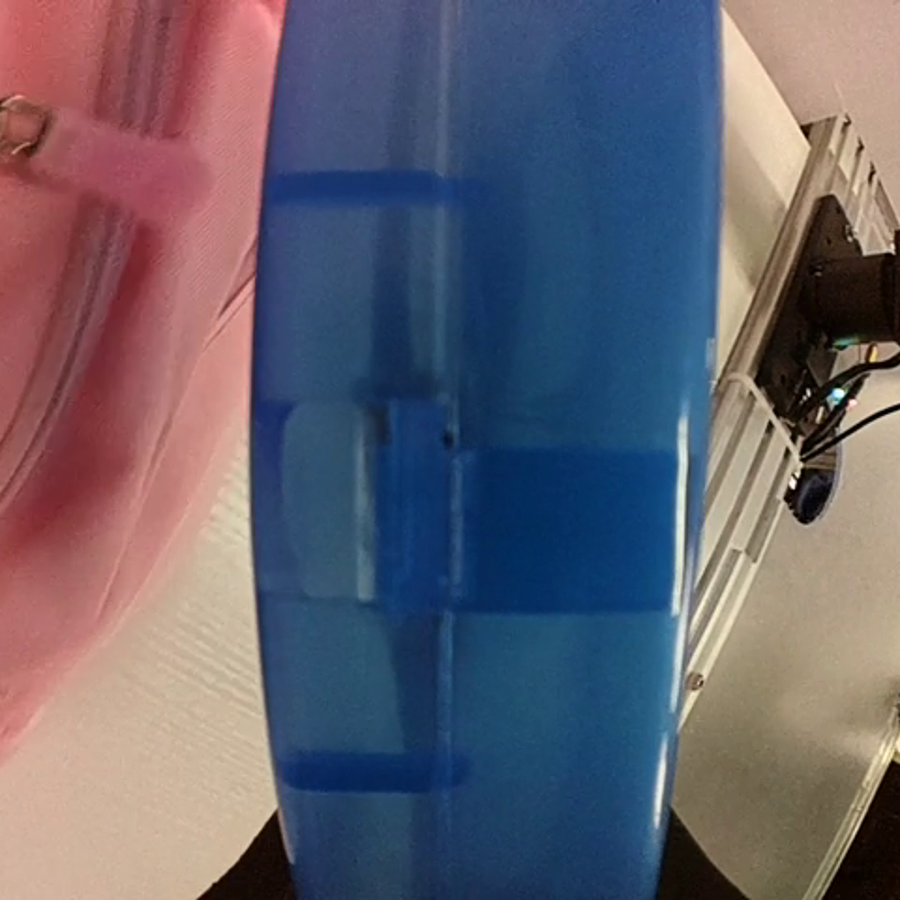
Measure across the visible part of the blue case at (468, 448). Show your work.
Real size ≈ 3.9 cm
Endpoints: (254, 443), (704, 455)
Apparent size = √((704 − 254)² + (455 − 443)²) = 450 px
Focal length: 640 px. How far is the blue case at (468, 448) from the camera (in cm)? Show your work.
Depth = focal length × real size ÷ apparent size = 640 × 3.9 ÷ 450 = 5.5 cm
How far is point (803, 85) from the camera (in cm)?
43.3
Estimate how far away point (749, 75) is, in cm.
40.9
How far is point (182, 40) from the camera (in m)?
0.194
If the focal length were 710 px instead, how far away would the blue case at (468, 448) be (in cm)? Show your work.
Depth = focal length × real size ÷ apparent size = 710 × 3.9 ÷ 450 = 6.2 cm
